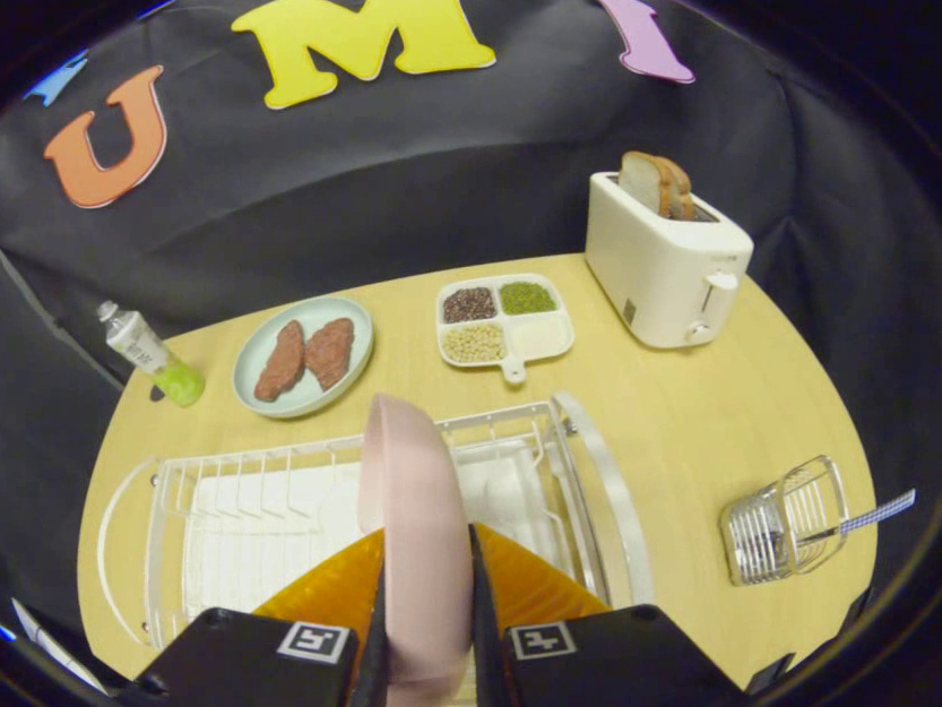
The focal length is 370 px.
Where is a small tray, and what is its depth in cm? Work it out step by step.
Position in the image: (536, 332)
Opposite edges: (436, 338), (571, 322)
Size in the image = sqrt((571 - 436)^2 + (338 - 322)^2) = 136 px
Physical size: about 16.7 cm
Distance = focal length * physical size / size in the image = 370 * 16.7 / 136 = 45.4 cm
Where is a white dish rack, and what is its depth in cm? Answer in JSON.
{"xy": [255, 510], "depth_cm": 33.8}
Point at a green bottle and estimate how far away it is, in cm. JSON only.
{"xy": [134, 341], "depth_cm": 33.4}
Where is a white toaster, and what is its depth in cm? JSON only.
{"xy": [666, 264], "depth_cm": 26.8}
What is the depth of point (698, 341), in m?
0.331
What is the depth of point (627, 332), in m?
0.394
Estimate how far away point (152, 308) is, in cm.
56.1
